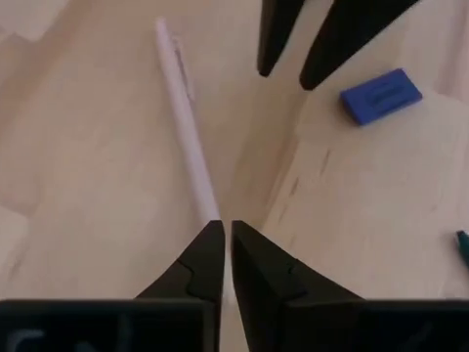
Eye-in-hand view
With the camera turning rightward, would whatever is at the centre of the current view leave the shot later or earlier than the blue eraser?

earlier

Which image half, right or left, should the arm drop a lid in so it is on the other side from the blue eraser?

left

